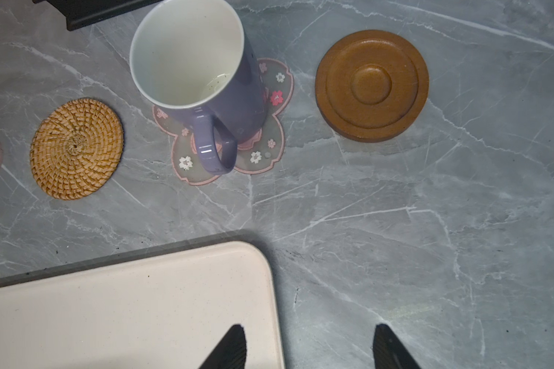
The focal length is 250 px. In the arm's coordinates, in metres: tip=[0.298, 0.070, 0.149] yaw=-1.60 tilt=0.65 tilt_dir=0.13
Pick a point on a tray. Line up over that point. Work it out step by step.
Tray: at (117, 326)
Where the gripper would land: (324, 281)
Offset right in the picture ≈ -0.198 m
Offset up in the picture ≈ -0.040 m
Picture right, in the arm's axes = (cos(yaw), sin(yaw)) = (cos(-1.60), sin(-1.60)) = (-0.029, -1.000)
Picture up, in the arm's axes = (-sin(yaw), cos(yaw)) = (1.000, -0.029)
Move = offset right * picture right + offset up * picture up = -0.198 * (-0.029, -1.000) + (-0.040) * (1.000, -0.029) = (-0.034, 0.199) m
Target = tip + move = (0.298, 0.070) + (-0.034, 0.199) = (0.264, 0.269) m
Distance to move = sqrt((-0.034)^2 + 0.199^2) = 0.202 m
Lined up to begin with (within 0.02 m)? 0.202 >= 0.02, so no
